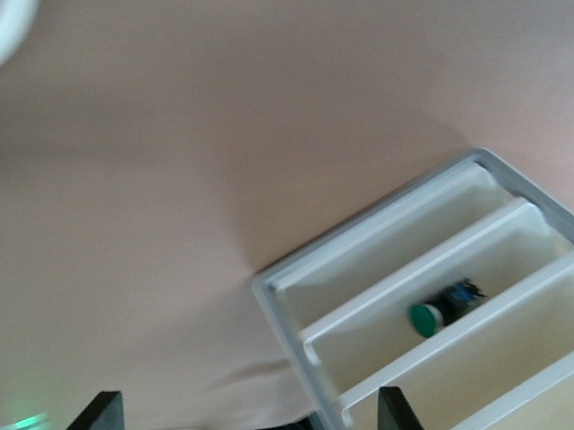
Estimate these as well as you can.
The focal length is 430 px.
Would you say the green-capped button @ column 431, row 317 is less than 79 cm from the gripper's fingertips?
yes
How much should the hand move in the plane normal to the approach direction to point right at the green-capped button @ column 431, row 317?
right by 16.6 cm, down by 4.8 cm
